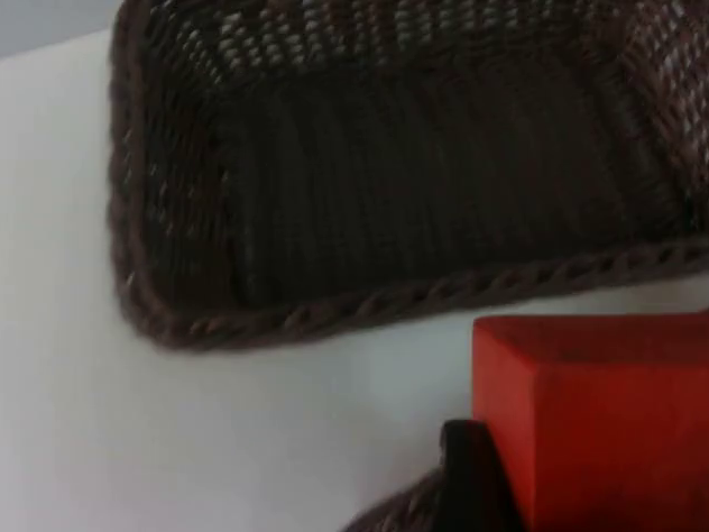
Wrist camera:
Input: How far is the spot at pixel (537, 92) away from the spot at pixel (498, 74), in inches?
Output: About 0.9 inches.
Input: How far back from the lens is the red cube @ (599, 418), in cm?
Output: About 8.6 centimetres.
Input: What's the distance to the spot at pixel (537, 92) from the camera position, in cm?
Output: About 36.6 centimetres.
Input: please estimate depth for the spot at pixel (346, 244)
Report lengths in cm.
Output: About 33.1 centimetres.
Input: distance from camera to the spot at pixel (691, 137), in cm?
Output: About 33.7 centimetres.
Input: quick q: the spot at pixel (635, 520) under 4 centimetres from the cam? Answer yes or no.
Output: No.
